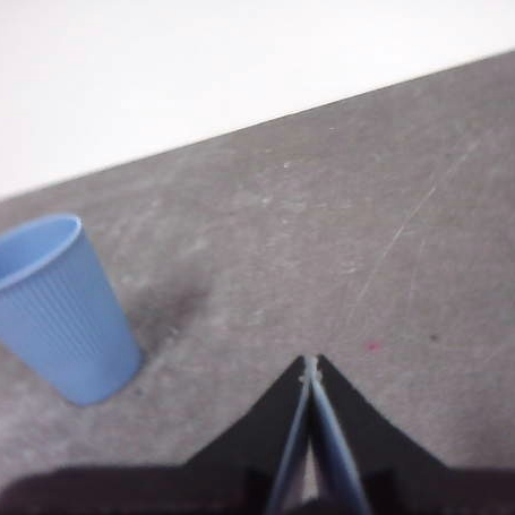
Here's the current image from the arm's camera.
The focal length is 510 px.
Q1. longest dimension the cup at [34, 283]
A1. 12.5 cm.

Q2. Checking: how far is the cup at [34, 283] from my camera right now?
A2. 28.5 cm.

